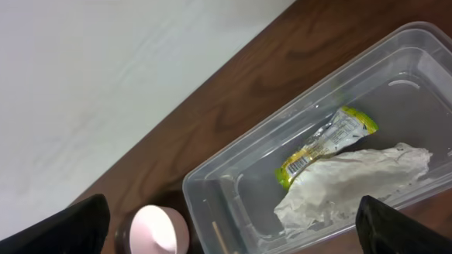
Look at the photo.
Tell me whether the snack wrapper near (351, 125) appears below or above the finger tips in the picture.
The snack wrapper near (351, 125) appears above the finger tips in the picture.
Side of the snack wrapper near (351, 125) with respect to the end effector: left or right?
Hmm, right.
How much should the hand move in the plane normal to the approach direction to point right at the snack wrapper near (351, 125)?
Shift 145 millimetres to the right and 54 millimetres down.
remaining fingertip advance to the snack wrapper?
202 millimetres in the pointing direction.
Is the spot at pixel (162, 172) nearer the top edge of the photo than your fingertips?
Yes.
